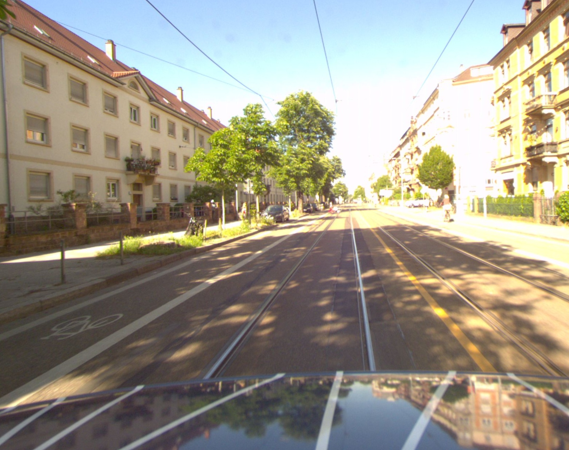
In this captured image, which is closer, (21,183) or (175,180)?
(21,183)

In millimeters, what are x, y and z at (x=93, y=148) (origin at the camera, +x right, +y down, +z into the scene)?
(-11848, -4972, 23551)

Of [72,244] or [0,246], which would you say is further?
[72,244]

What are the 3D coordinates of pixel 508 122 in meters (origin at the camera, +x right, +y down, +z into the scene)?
(21.59, -9.76, 28.18)

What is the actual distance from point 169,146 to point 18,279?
25.1m

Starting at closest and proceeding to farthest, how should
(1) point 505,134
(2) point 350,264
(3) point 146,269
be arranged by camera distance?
(2) point 350,264 → (3) point 146,269 → (1) point 505,134

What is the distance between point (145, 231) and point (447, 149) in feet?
152

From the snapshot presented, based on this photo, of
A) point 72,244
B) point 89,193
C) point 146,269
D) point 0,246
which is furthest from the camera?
point 89,193

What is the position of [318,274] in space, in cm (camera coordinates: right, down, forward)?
(86, 114, 781)

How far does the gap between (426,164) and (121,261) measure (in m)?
43.3

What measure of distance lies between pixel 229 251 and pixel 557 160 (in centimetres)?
2443

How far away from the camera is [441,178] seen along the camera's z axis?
4384 centimetres

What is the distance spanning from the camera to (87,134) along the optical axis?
2303cm

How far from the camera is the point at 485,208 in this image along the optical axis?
2119 centimetres

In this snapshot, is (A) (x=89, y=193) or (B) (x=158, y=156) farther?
(B) (x=158, y=156)

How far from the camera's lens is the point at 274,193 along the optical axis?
73.6 meters

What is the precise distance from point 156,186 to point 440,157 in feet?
117

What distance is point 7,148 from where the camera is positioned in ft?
59.8

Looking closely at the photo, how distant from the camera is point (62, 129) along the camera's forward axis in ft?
69.7

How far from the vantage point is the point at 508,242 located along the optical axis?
34.7ft

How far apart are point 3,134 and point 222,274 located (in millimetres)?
15834

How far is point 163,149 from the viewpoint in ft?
103

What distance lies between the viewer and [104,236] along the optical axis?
15.5 meters
